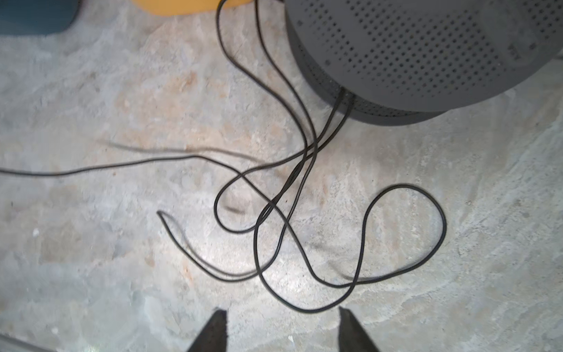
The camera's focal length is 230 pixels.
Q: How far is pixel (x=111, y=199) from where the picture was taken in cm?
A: I'd estimate 25.1 cm.
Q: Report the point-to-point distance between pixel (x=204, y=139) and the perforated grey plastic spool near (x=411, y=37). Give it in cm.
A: Around 18.8 cm, point to point.
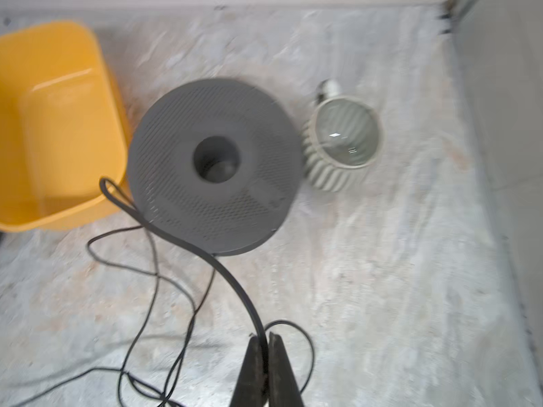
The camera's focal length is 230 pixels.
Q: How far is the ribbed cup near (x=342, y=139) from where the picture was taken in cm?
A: I'd estimate 32.2 cm.
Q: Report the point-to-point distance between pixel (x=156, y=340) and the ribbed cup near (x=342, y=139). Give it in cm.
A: Around 34.3 cm, point to point.
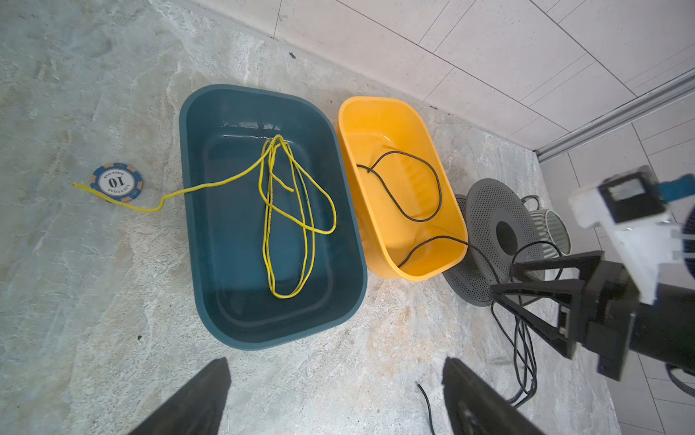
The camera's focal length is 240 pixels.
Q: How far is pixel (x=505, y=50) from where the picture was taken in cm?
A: I'd estimate 44.9 cm.
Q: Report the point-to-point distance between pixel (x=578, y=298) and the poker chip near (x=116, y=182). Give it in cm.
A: Around 43.0 cm, point to point.
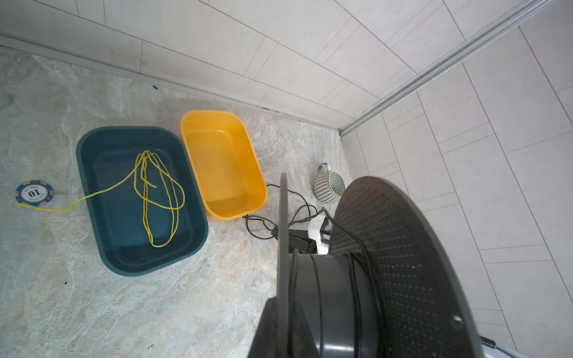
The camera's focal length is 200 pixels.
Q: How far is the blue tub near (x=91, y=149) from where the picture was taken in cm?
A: I'd estimate 33.9 cm.
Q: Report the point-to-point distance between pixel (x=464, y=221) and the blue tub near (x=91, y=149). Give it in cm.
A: Around 97.8 cm, point to point.
